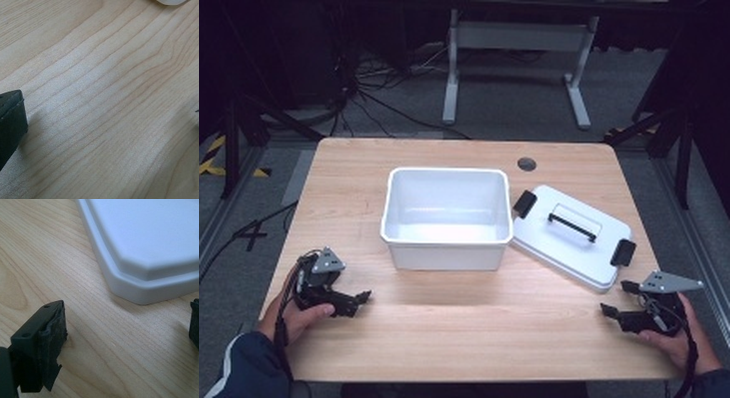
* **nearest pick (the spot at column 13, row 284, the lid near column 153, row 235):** lid near column 153, row 235
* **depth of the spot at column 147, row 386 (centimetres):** 9.5
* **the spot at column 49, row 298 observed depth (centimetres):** 12.3
